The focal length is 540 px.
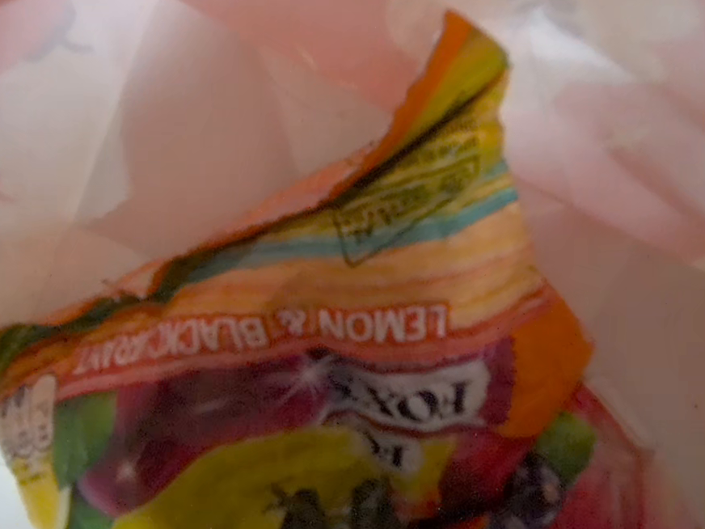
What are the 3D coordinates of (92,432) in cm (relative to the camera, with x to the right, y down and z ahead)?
(-5.2, 3.1, 11.2)

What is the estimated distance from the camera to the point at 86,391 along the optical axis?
0.114m

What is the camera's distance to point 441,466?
0.358 ft

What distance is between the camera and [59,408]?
0.374ft

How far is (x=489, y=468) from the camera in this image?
0.109 m

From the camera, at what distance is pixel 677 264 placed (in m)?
0.115

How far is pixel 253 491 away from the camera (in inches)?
4.39

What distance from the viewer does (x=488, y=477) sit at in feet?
0.359

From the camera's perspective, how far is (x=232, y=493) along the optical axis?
11.0cm

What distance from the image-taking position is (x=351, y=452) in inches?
4.39

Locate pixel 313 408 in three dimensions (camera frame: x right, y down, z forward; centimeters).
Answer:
(-0.8, 2.6, 11.3)
